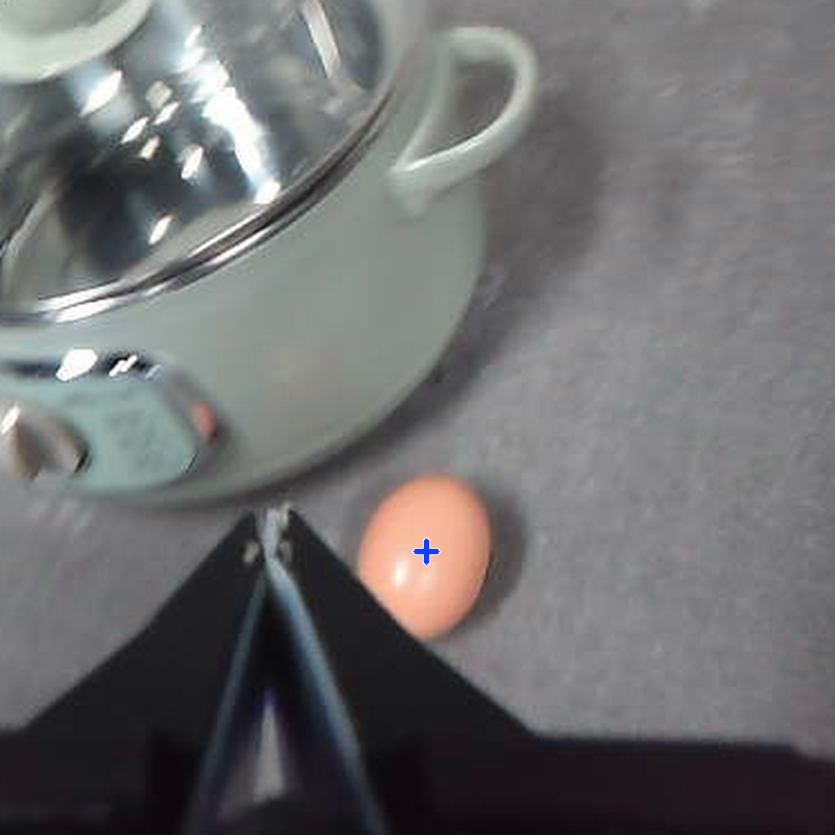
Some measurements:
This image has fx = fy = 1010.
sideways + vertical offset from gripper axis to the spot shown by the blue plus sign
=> Approximately 5.2 centimeters right and 11.2 centimeters down.
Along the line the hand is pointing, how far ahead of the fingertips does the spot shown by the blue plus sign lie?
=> Roughly 17.0 centimeters ahead of the tips.
